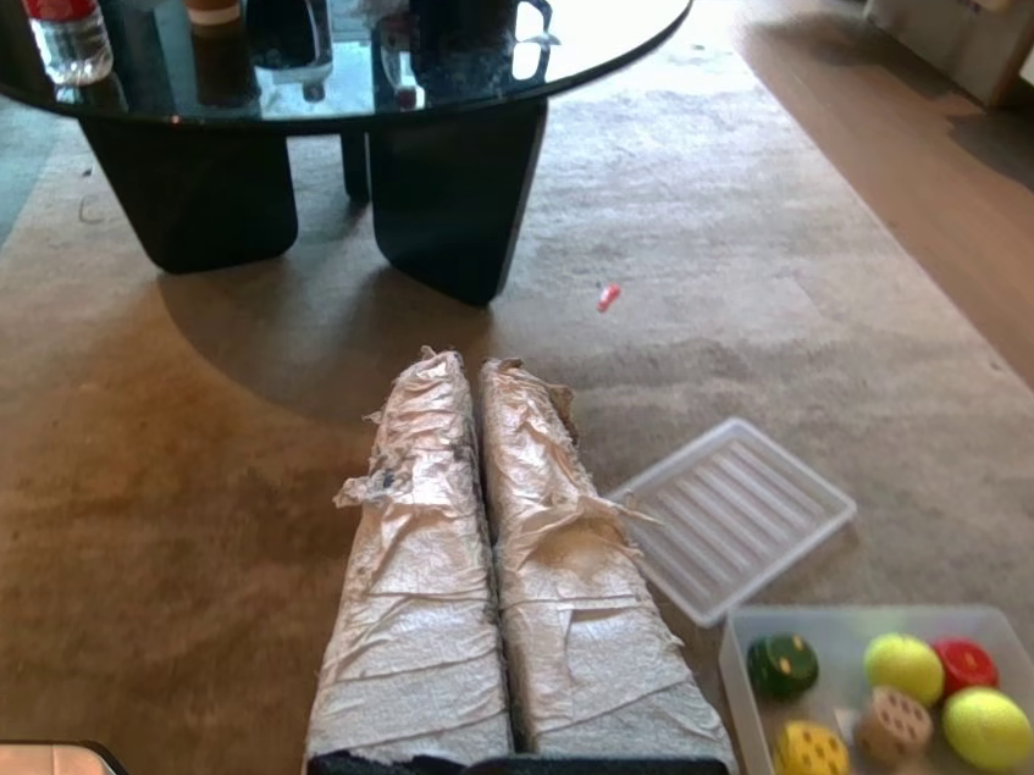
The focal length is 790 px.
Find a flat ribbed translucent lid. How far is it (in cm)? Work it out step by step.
Position in the image: (736, 515)
Opposite edges: (681, 448), (779, 575)
Size in the image = √((779 - 681)² + (575 - 448)²) = 160 px
Physical size ≈ 20.1 cm
Depth = focal length × physical size / size in the image = 790 × 20.1 / 160 = 99.2 cm
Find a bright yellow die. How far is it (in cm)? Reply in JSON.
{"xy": [811, 756], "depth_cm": 71.4}
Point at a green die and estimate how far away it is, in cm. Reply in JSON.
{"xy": [780, 665], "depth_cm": 77.3}
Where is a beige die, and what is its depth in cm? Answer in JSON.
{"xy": [895, 723], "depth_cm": 73.0}
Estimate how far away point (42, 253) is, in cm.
139.0
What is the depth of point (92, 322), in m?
1.250
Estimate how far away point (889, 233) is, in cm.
135.8
